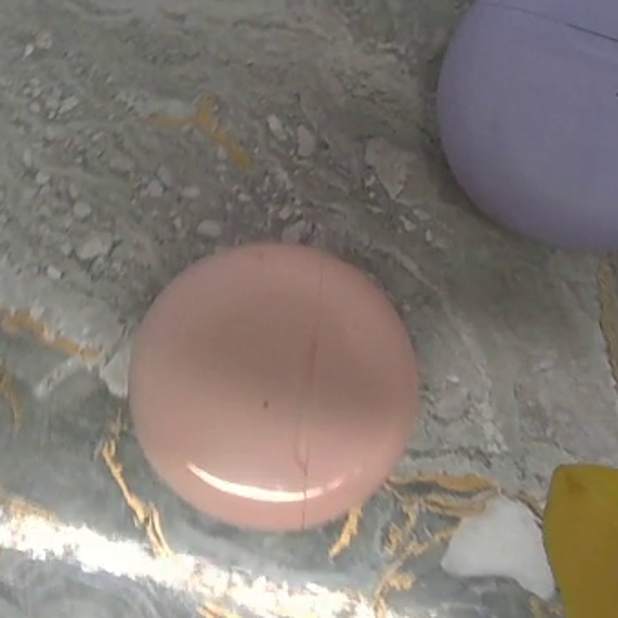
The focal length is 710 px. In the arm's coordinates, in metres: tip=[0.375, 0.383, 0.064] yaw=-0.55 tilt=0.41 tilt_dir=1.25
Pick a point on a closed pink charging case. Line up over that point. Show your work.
Closed pink charging case: at (274, 385)
Spot straight below the gripper: (282, 446)
Offset right in the picture ≈ -0.001 m
Offset up in the picture ≈ 0.010 m
Picture right, in the arm's axes = (cos(yaw), sin(yaw)) = (cos(-0.55), sin(-0.55)) = (0.853, -0.523)
Picture up, in the arm's axes = (-sin(yaw), cos(yaw)) = (0.523, 0.853)
Move = offset right × picture right + offset up × picture up = -0.001 × (0.853, -0.523) + 0.010 × (0.523, 0.853) = (0.004, 0.009) m
Goal = tip + move = (0.375, 0.383) + (0.004, 0.009) = (0.379, 0.392) m
Length of the move = √(0.004² + 0.009²) = 0.010 m
Lined up to begin with (within 0.02 m)? 0.010 < 0.02, so yes
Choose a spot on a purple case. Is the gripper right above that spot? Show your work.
Purple case: at (602, 95)
Spot straight below the gripper: (282, 446)
Offset right in the picture ≈ 0.050 m
Offset up in the picture ≈ 0.055 m
Picture right, in the arm's axes = (cos(yaw), sin(yaw)) = (cos(-0.55), sin(-0.55)) = (0.853, -0.523)
Picture up, in the arm's axes = (-sin(yaw), cos(yaw)) = (0.523, 0.853)
Move = offset right × picture right + offset up × picture up = 0.050 × (0.853, -0.523) + 0.055 × (0.523, 0.853) = (0.071, 0.021) m
Goal = tip + move = (0.375, 0.383) + (0.071, 0.021) = (0.446, 0.404) m
Length of the move = √(0.071² + 0.021²) = 0.074 m
Lined up (within 0.02 m)? 0.074 ≥ 0.02, so no
